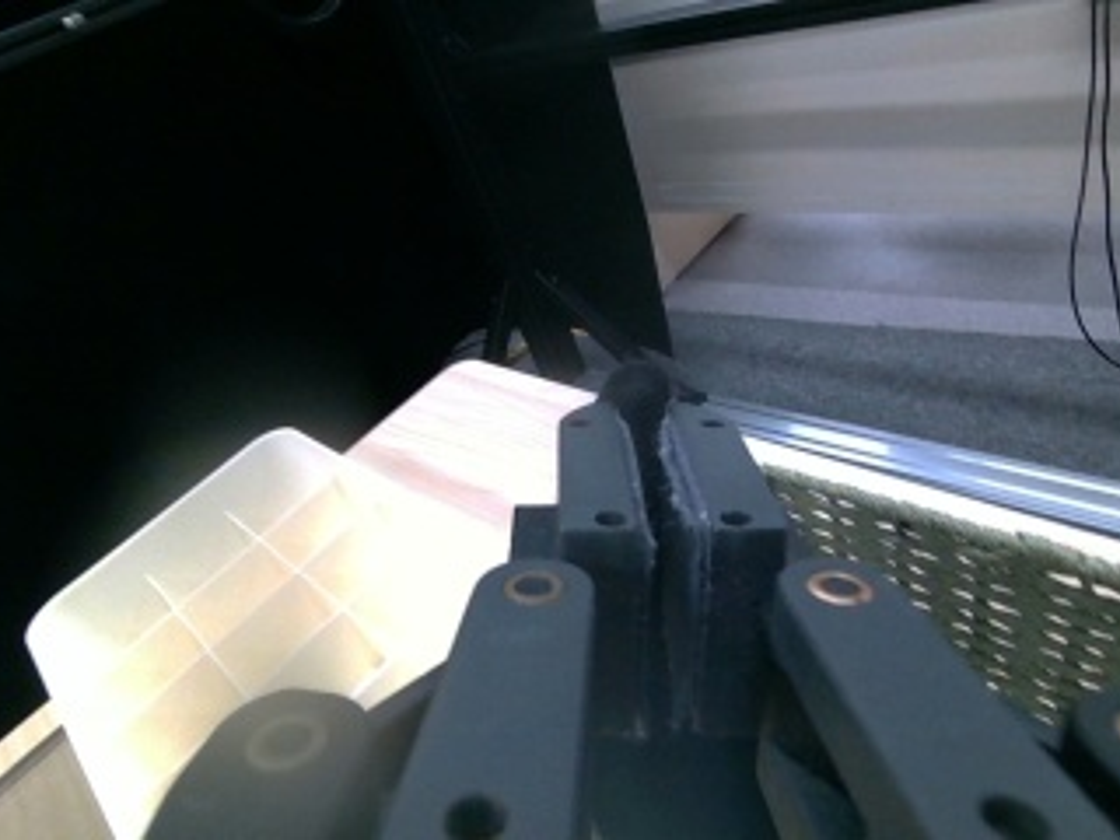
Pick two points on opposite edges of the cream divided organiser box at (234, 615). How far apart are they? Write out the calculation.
True span: about 21.9 cm
Endpoints: (60, 713), (436, 504)
Apparent span = sqrt((436 - 60)^2 + (713 - 504)^2) = 430 px
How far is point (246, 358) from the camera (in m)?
1.384
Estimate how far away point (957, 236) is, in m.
1.671
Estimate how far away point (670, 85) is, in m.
1.548
